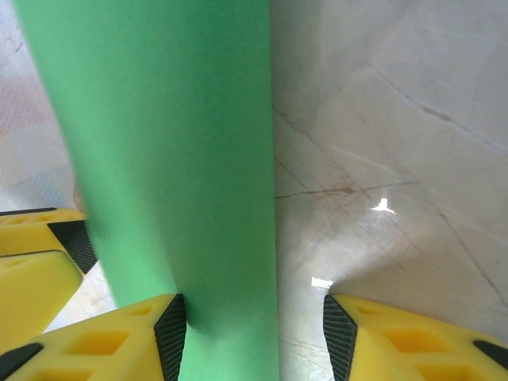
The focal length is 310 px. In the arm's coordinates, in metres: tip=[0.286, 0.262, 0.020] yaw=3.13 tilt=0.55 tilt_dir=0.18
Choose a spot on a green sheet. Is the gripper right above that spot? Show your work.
Green sheet: pixel (157, 83)
Going straight down, the gripper lands at: (257, 305)
Gap right in the picture ≈ -0.026 m
Gap up in the picture ≈ 0.062 m
Picture right, in the arm's axes = (cos(yaw), sin(yaw)) = (cos(3.13), sin(3.13)) = (-1.000, 0.012)
Picture up, in the arm's axes = (-sin(yaw), cos(yaw)) = (-0.012, -1.000)
Move = gap right × picture right + gap up × picture up = -0.026 × (-1.000, 0.012) + 0.062 × (-0.012, -1.000) = (0.025, -0.062) m
Target = tip + move = (0.286, 0.262) + (0.025, -0.062) = (0.311, 0.200) m
Length of the move = √(0.025² + (-0.062)²) = 0.067 m
Lined up (within 0.02 m)? 0.067 ≥ 0.02, so no
